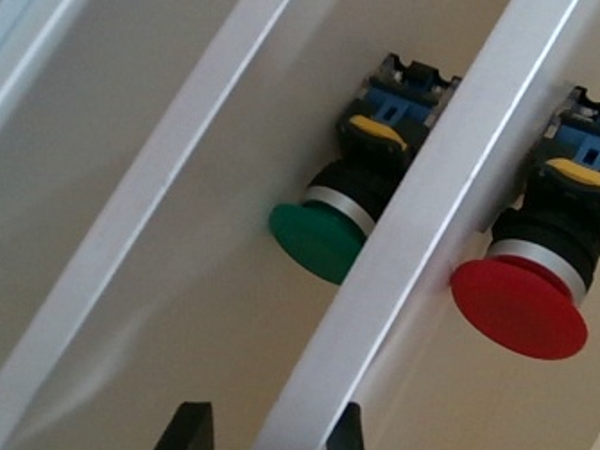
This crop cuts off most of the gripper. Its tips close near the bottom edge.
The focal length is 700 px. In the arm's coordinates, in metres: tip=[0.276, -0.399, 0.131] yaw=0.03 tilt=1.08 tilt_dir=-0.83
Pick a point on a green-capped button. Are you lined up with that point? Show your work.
Green-capped button: at (314, 233)
Going straight down, the gripper lands at: (137, 338)
Offset right in the image ≈ 0.063 m
Offset up in the image ≈ -0.011 m, ignoring height (the point only appears above the landing spot because of the viewpoint)
Image right, in the arm's axes = (cos(yaw), sin(yaw)) = (cos(0.03), sin(0.03)) = (1.000, 0.030)
Image up, in the arm's axes = (-sin(yaw), cos(yaw)) = (-0.030, 1.000)
Move = offset right × image right + offset up × image up = 0.063 × (1.000, 0.030) + (-0.011) × (-0.030, 1.000) = (0.063, -0.009) m
Goal = tip + move = (0.276, -0.399) + (0.063, -0.009) = (0.339, -0.408) m
Length of the move = √(0.063² + (-0.009)²) = 0.064 m
Lined up (within 0.02 m)? 0.064 ≥ 0.02, so no
